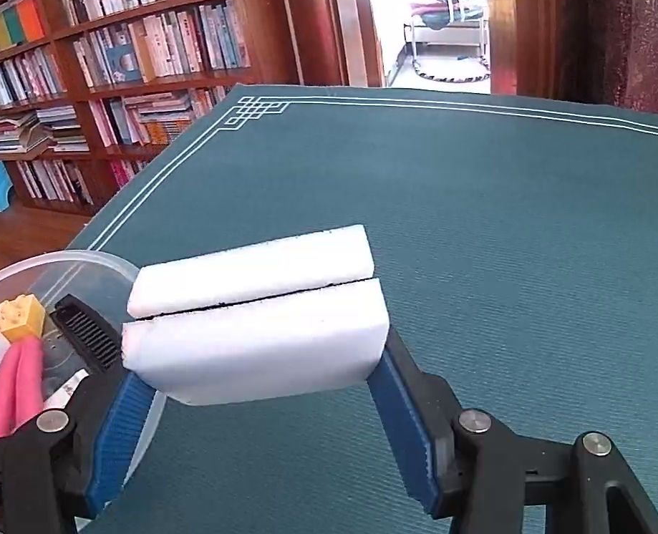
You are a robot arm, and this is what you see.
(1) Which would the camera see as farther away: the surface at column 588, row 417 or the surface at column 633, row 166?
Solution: the surface at column 633, row 166
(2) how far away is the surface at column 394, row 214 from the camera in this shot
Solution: approximately 31.5 cm
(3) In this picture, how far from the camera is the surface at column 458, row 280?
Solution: approximately 26.1 cm
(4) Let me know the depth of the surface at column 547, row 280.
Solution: approximately 24.8 cm
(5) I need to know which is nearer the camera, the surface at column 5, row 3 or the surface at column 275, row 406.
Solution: the surface at column 275, row 406
